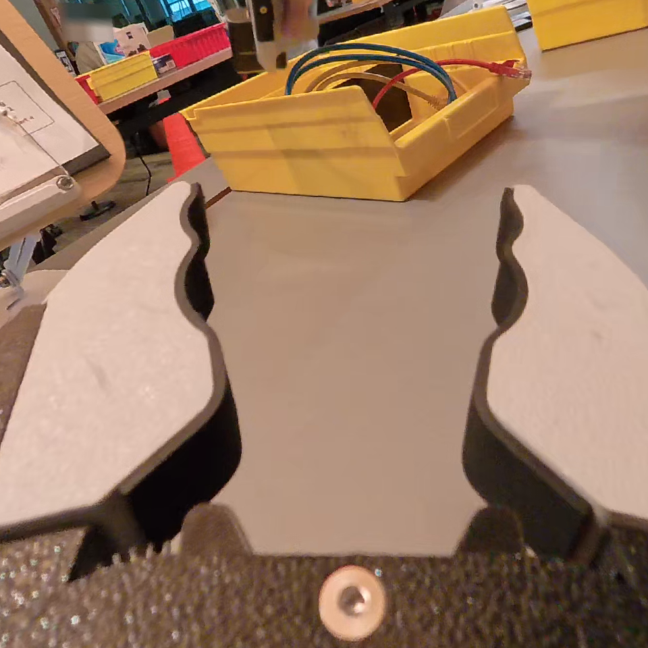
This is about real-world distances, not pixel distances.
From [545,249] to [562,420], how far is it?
0.039 m

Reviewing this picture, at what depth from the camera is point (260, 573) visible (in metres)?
0.057

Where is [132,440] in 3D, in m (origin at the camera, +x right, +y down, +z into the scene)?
(-0.023, 0.013, 0.072)

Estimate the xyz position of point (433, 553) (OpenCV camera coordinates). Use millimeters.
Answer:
(38, 74, 196)

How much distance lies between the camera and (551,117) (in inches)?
18.34

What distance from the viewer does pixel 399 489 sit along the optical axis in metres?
0.219

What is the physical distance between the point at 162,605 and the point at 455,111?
0.430m

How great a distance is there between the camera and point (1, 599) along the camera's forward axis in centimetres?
6.0

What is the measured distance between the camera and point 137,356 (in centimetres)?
8.2

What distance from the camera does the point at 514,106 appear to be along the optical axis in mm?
495

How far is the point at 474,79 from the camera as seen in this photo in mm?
496

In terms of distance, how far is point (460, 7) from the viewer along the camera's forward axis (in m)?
1.254

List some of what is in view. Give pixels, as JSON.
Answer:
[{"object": "blue cord", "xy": [368, 57]}]
